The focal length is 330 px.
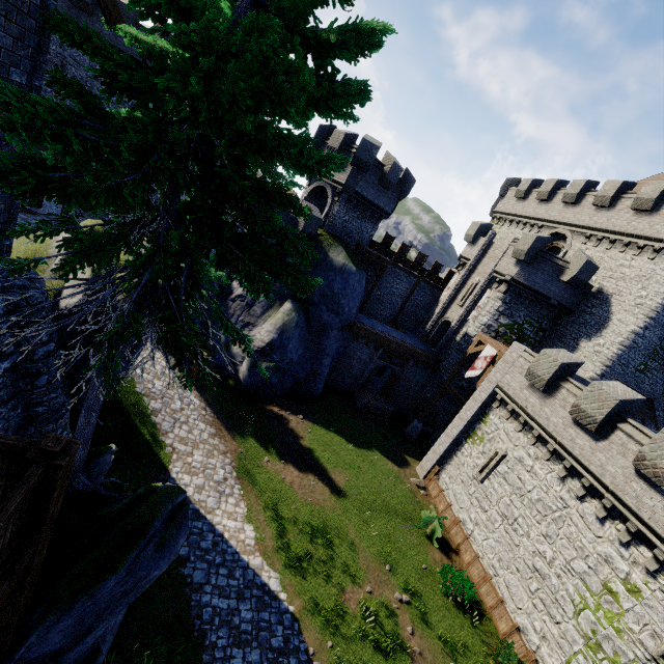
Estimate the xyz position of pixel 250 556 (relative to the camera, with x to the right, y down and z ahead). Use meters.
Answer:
(-3.11, 8.59, 12.70)

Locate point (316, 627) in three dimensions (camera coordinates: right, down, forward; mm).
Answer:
(-530, 10405, 11703)

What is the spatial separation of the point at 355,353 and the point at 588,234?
64.5ft

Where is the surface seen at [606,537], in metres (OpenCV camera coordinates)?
(10.82, 8.12, 13.09)

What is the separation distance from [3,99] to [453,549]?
23159 millimetres

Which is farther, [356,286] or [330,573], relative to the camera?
[356,286]

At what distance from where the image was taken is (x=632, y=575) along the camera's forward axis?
39.6 ft

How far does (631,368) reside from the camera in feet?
69.5

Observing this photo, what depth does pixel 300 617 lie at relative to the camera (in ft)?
38.4

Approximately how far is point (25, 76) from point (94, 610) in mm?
8660

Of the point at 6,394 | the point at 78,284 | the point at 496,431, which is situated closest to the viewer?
the point at 78,284

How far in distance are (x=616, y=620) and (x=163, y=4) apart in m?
20.5

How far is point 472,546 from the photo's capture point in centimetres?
1784

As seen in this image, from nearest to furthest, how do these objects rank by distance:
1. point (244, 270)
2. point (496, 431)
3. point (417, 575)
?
point (244, 270), point (417, 575), point (496, 431)

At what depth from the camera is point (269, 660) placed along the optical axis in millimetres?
10266

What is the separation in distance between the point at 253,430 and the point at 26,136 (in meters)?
17.5

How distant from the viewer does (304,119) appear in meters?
4.80

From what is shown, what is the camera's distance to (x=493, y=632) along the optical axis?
1496 cm

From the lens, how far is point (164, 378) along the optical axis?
16719 millimetres

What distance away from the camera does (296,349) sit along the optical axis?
2234cm

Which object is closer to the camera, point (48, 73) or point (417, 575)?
point (48, 73)

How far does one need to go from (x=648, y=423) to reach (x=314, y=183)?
3056 cm

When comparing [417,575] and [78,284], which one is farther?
[417,575]
